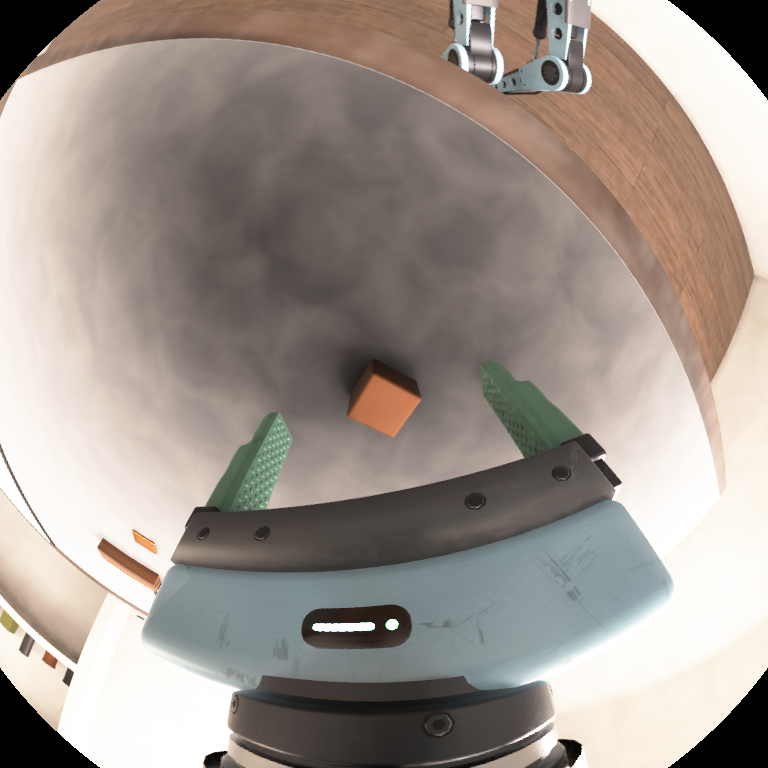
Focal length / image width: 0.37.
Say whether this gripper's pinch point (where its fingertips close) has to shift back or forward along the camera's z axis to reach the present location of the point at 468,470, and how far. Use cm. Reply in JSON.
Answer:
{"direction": "forward", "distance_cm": 4.7}

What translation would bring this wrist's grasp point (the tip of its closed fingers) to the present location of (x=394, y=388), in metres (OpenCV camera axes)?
(0.007, -0.008, -0.008)

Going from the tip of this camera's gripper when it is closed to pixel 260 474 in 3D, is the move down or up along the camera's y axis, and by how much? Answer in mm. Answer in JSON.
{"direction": "down", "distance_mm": 30}

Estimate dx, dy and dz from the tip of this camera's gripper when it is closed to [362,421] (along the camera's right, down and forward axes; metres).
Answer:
(-0.010, 0.009, 0.000)

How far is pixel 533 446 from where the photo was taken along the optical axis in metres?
0.09

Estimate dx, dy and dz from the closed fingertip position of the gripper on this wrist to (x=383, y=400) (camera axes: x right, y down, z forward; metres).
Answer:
(0.002, -0.002, -0.005)

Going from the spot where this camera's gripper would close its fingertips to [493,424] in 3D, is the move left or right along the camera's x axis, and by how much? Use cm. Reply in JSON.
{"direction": "right", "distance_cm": 7.5}

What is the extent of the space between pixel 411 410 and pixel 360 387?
0.03m

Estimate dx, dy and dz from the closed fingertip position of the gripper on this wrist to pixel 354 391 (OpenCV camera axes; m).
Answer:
(-0.015, -0.006, 0.009)

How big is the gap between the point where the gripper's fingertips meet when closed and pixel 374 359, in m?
0.03

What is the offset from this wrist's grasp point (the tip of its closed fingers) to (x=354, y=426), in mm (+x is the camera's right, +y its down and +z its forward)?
(-17, 16, 27)

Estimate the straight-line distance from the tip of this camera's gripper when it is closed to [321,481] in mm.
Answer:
89

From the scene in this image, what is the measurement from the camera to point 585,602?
27 mm

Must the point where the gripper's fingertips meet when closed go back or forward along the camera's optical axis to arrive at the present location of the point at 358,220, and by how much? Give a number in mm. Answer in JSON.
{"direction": "back", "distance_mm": 24}

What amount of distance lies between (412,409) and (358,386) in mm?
32

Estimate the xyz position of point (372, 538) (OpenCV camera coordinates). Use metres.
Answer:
(-0.002, 0.032, 0.053)

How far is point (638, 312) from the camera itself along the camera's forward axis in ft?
0.48

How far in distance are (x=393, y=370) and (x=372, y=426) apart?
0.03m

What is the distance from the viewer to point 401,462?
0.19 m

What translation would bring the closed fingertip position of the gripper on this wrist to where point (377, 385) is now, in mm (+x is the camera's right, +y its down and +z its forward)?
(-1, -10, -9)
